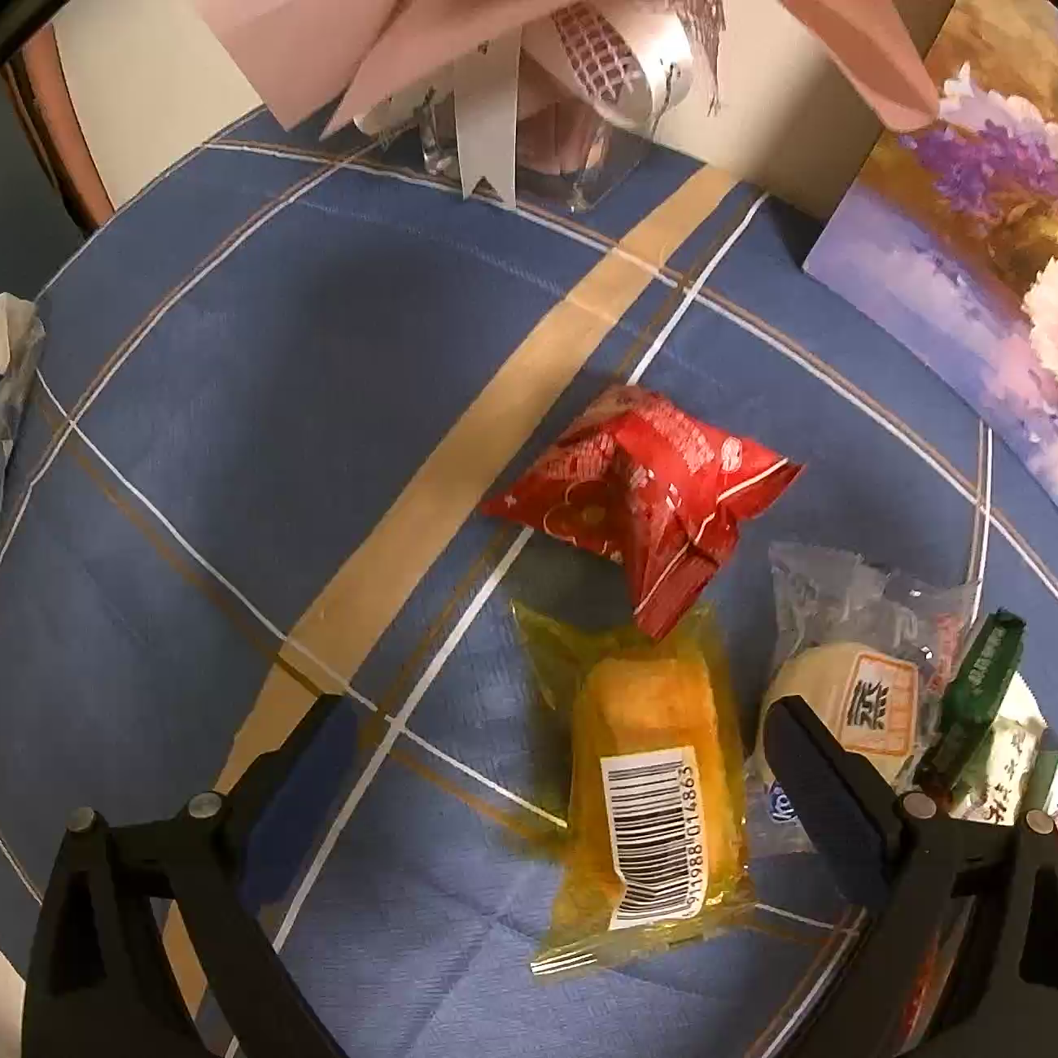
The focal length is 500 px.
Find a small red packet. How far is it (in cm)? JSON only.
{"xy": [639, 483], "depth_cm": 12.5}
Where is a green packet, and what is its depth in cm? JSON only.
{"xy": [973, 696], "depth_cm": 11.5}
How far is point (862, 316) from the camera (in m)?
0.23
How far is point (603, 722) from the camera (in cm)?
11.7
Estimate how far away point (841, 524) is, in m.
0.18
